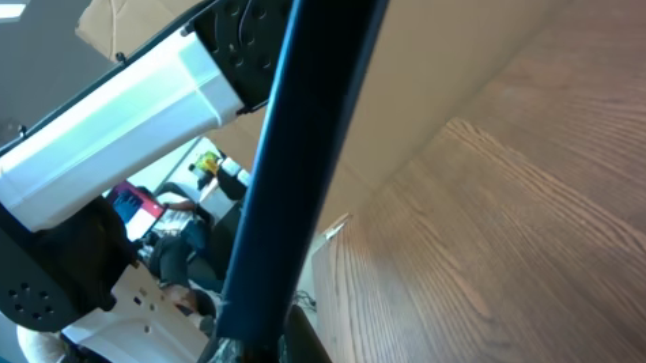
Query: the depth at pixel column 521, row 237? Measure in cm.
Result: 54.5
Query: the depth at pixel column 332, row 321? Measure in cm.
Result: 74.3
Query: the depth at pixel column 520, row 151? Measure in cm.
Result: 65.0
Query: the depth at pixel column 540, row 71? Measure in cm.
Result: 74.5
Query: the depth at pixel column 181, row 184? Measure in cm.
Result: 361.5
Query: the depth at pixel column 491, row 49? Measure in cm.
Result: 85.2
